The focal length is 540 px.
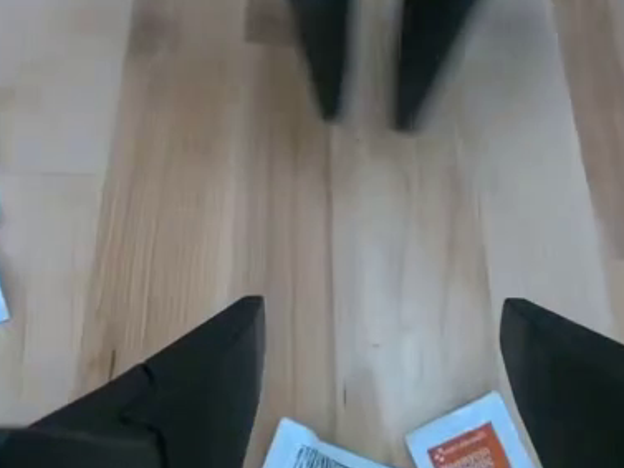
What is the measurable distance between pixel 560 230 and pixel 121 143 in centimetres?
15.8

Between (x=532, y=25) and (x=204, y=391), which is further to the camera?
(x=532, y=25)

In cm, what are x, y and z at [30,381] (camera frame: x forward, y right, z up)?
(15.8, -8.1, -4.3)

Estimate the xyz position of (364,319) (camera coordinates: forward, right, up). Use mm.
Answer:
(172, 17, -28)

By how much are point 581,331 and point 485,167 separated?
11.9 centimetres

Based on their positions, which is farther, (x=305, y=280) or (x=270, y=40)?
(x=270, y=40)

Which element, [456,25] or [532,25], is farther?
[532,25]

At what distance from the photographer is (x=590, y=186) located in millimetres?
198

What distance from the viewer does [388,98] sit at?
203mm

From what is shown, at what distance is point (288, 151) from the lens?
0.191m

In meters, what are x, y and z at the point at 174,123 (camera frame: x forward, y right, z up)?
(0.191, -0.048, 0.039)

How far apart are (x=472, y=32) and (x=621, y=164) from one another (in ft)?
0.261

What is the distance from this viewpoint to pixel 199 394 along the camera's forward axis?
7.1 cm

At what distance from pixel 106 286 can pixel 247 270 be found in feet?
0.143

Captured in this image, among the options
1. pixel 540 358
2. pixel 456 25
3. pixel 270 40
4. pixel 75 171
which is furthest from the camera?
pixel 270 40

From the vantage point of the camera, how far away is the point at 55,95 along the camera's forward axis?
19.1 cm

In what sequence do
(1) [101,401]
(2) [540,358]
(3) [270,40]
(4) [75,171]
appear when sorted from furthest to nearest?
(3) [270,40] > (4) [75,171] > (2) [540,358] > (1) [101,401]

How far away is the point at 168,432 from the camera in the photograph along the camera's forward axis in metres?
0.061

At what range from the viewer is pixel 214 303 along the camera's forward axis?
6.71 inches

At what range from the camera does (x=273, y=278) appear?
6.88 inches

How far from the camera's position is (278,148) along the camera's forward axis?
0.627ft

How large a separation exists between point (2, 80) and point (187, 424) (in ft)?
0.570

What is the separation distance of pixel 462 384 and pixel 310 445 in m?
0.051
